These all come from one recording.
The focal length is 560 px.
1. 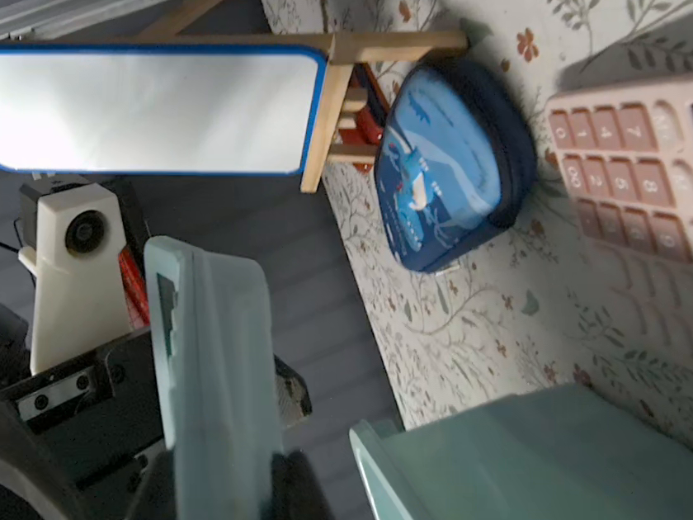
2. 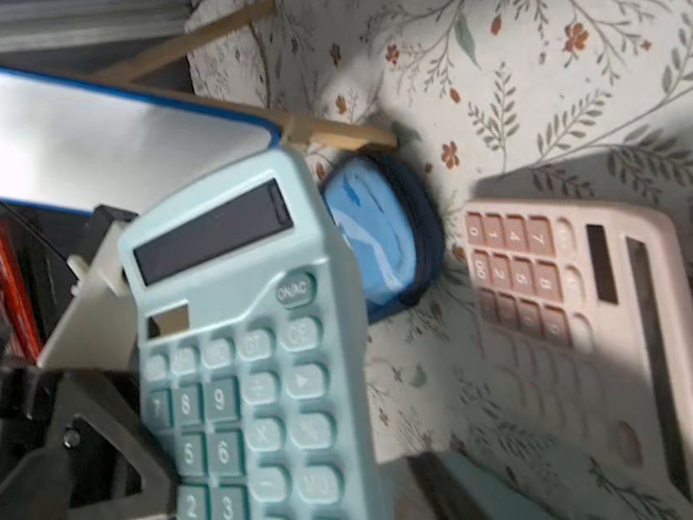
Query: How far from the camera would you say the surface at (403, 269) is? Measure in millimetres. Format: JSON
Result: {"answer_mm": 401}
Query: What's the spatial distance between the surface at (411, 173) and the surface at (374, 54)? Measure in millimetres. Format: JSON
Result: {"answer_mm": 89}
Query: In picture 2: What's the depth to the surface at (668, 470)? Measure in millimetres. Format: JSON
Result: {"answer_mm": 279}
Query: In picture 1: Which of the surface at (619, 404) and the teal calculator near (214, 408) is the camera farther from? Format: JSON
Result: {"answer": "surface at (619, 404)"}
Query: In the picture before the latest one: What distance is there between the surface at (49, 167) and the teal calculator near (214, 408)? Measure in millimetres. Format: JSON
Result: {"answer_mm": 485}
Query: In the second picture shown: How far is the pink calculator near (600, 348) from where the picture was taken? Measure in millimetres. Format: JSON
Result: {"answer_mm": 294}
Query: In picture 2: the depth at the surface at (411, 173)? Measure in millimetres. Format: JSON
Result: {"answer_mm": 396}
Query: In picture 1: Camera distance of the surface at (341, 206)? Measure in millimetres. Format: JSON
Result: {"answer_mm": 761}
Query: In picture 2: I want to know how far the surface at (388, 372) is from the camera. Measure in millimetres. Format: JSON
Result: {"answer_mm": 512}
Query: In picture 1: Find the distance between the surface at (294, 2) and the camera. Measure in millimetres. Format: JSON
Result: {"answer_mm": 616}
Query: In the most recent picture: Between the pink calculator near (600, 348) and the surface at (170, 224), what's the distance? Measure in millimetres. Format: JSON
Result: {"answer_mm": 205}
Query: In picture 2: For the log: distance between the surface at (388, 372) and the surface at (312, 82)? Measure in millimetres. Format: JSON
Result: {"answer_mm": 246}
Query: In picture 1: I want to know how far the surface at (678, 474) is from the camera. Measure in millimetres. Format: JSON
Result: {"answer_mm": 326}
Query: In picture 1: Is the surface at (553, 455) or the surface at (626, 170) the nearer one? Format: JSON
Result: {"answer": "surface at (626, 170)"}
